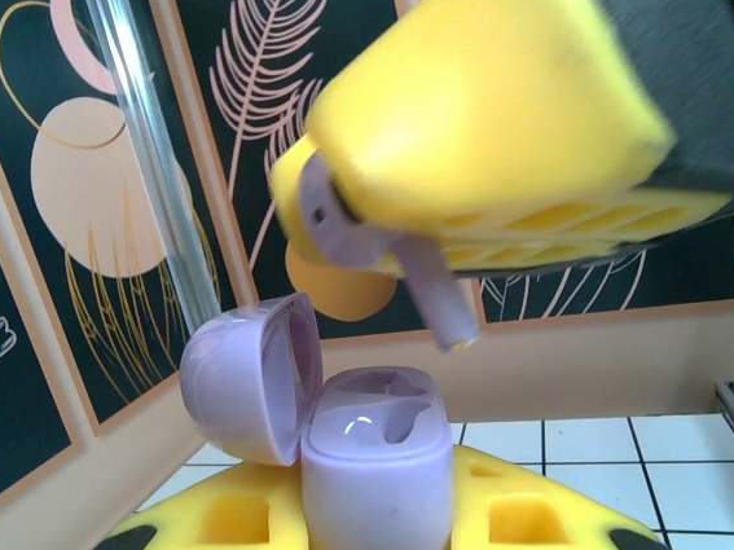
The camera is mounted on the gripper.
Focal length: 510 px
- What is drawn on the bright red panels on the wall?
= The wall panels are dark green rather than bright red, and they show leaves, stems and rounded shapes.
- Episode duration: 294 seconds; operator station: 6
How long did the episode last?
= The episode lasted 294 seconds.
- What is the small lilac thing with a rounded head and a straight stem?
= It is a wireless earbud.
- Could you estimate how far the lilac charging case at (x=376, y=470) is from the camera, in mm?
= 69
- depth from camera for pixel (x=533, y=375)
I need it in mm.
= 712
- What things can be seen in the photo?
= An open earbud case, an earbud, yellow gripper fingers, botanical artwork and white tiles.
